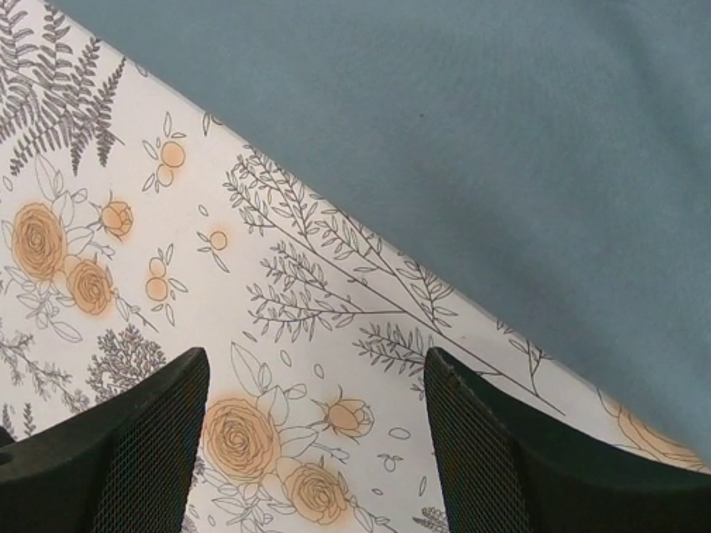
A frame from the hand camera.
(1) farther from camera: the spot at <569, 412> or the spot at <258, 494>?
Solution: spot at <258, 494>
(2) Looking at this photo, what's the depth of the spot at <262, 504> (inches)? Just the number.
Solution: 9.4
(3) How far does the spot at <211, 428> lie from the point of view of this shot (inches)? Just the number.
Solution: 9.6
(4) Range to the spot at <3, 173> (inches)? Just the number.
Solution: 11.0
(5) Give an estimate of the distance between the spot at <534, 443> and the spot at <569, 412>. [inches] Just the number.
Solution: 4.6
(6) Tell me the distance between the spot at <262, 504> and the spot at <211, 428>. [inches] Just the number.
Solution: 1.6
